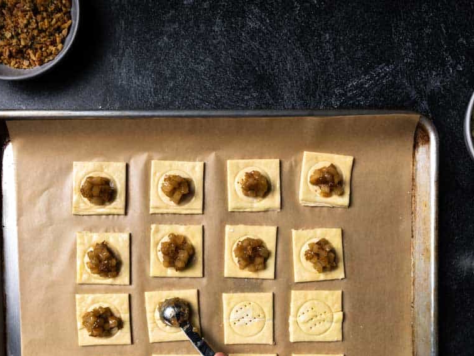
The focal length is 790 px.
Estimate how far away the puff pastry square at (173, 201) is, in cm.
79.6
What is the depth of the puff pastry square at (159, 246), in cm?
79.9
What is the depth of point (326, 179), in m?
0.800
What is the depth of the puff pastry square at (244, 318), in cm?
80.4
